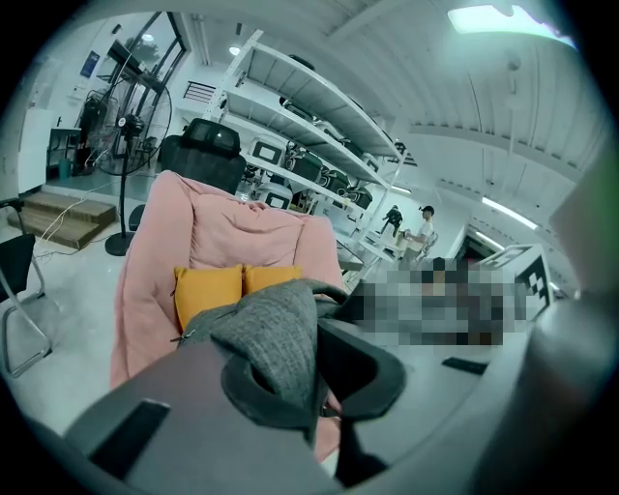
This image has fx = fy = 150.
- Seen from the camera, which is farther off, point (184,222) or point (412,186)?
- Point (412,186) is more distant.
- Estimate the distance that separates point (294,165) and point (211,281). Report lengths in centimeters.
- The distance is about 124.0 centimetres.
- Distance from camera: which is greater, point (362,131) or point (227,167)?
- The more distant is point (362,131).
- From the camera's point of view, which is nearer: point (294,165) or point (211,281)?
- Point (211,281) is nearer.
